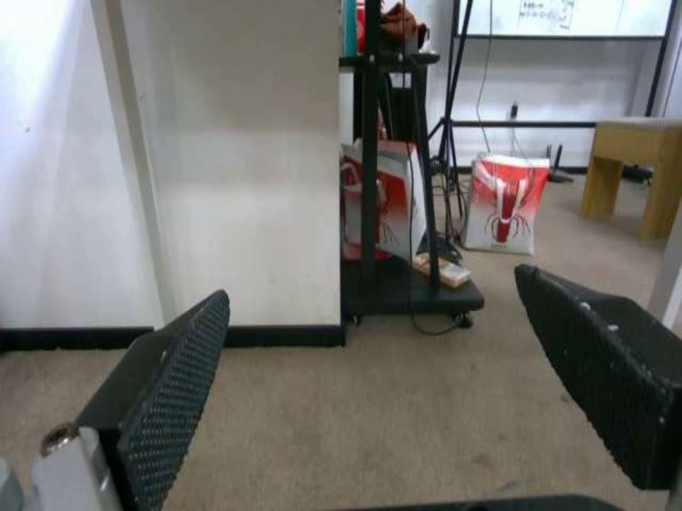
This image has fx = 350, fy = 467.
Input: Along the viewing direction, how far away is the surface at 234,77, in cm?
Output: 73.9
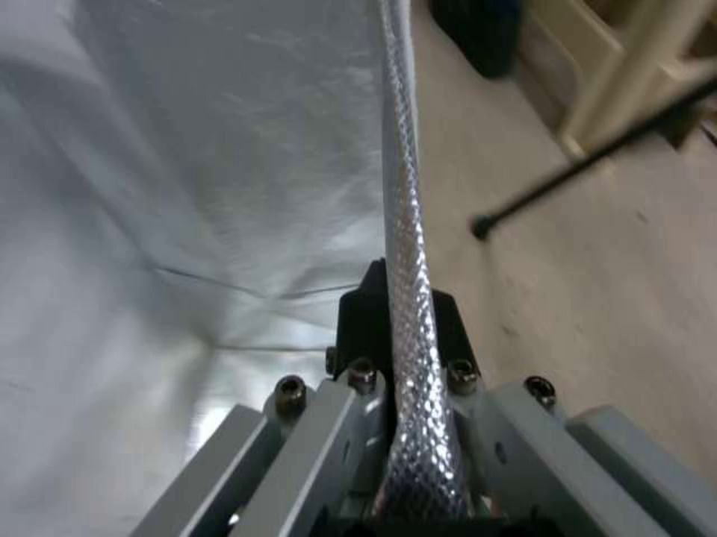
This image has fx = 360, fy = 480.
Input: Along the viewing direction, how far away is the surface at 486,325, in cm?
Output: 43.7
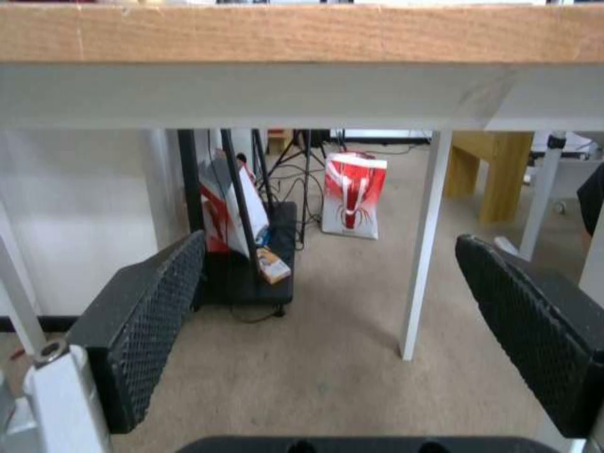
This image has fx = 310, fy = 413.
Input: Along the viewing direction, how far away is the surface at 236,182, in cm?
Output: 100.4
